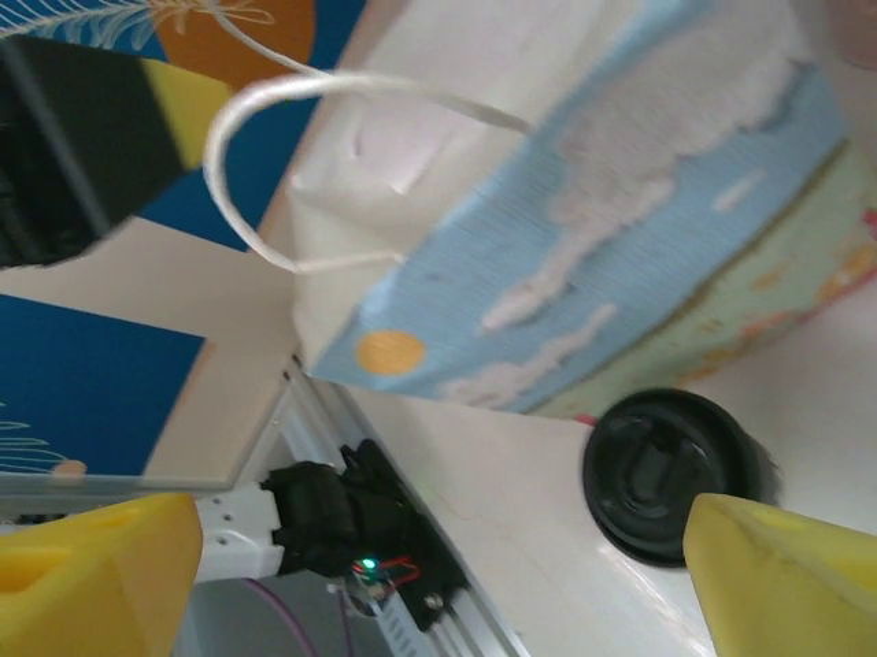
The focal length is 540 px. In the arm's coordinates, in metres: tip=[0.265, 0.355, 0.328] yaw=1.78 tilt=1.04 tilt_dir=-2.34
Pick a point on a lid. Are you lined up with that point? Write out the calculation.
Lid: at (665, 448)
Where the gripper would land if lowered straight down: (813, 517)
Error right in the image ≈ -0.034 m
Error up in the image ≈ 0.032 m
Image right, in the arm's axes = (cos(yaw), sin(yaw)) = (cos(1.78), sin(1.78)) = (-0.208, 0.978)
Image up, in the arm's axes = (-sin(yaw), cos(yaw)) = (-0.978, -0.208)
Move = error right × image right + error up × image up = -0.034 × (-0.208, 0.978) + 0.032 × (-0.978, -0.208) = (-0.024, -0.040) m
New position = tip + move = (0.265, 0.355) + (-0.024, -0.040) = (0.241, 0.315) m
Distance to move = √((-0.024)² + (-0.040)²) = 0.047 m
Lined up (within 0.02 m)? 0.047 ≥ 0.02, so no
